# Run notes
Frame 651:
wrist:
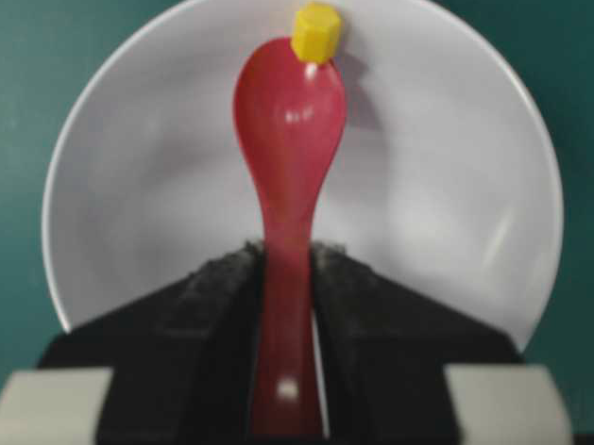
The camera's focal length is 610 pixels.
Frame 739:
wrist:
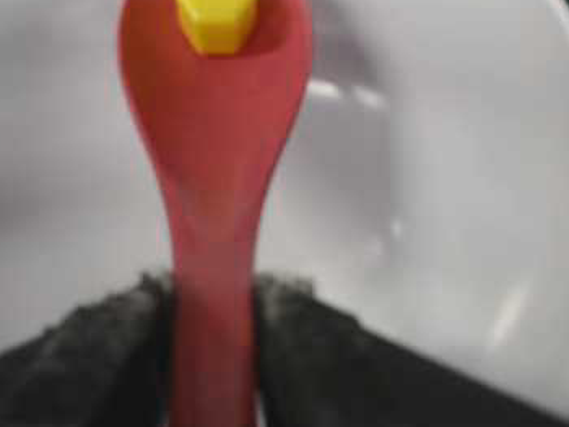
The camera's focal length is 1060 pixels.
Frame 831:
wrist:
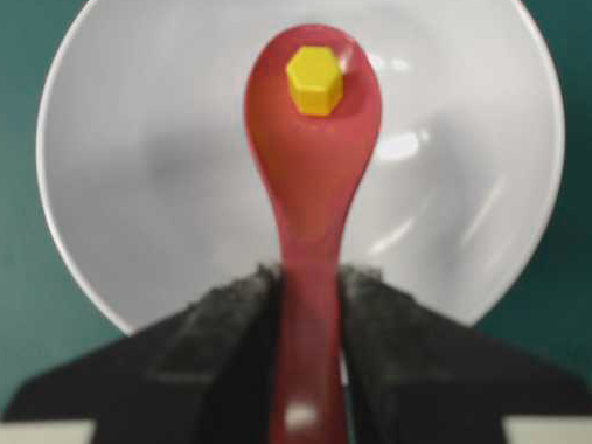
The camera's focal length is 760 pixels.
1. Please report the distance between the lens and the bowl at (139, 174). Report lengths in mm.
260
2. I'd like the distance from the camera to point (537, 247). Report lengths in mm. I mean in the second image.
205
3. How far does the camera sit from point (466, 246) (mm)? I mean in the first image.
215
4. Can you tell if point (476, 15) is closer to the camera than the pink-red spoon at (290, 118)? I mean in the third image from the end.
nope
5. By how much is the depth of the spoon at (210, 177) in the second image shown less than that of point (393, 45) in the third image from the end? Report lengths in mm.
29
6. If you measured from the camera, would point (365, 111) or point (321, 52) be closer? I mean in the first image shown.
point (321, 52)
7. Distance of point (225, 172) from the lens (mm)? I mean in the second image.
177
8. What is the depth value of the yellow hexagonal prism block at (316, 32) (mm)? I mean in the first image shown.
186
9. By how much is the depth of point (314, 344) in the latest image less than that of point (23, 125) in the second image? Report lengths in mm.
78
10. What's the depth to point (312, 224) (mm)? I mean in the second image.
241
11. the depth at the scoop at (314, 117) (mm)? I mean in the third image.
183
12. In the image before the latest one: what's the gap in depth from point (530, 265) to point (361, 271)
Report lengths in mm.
32
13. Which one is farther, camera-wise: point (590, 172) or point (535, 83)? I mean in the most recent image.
point (590, 172)
